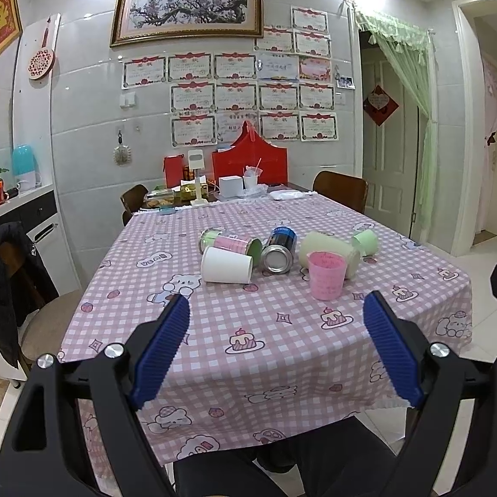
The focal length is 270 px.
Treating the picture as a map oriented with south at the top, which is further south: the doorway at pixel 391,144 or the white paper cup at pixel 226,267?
The doorway.
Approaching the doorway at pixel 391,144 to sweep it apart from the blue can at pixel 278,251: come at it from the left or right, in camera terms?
Left.
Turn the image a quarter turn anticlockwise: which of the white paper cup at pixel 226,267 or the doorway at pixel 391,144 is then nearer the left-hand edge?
The doorway.
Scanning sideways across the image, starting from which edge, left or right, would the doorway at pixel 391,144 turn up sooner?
Right.
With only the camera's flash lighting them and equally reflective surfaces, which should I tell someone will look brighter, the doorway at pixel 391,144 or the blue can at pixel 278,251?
The blue can.
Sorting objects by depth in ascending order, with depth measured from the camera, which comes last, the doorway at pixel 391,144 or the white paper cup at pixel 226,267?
The doorway.
